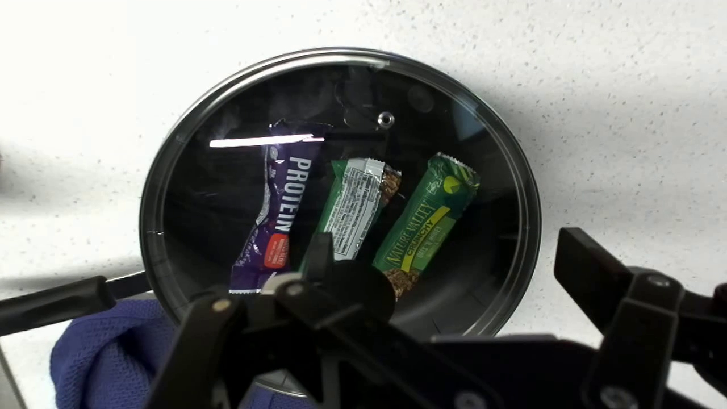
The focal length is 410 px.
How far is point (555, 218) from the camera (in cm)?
36.6
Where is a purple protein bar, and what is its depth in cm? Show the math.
Location: (261, 262)
Edges: (254, 289), (298, 123)
Apparent size = sqrt((298 - 254)^2 + (289 - 123)^2) = 172 px
Real size ≈ 14.0 cm
Depth = focal length * real size / apparent size = 410 * 14.0 / 172 = 33.4 cm
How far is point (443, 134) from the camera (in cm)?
32.2
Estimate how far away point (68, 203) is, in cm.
33.5
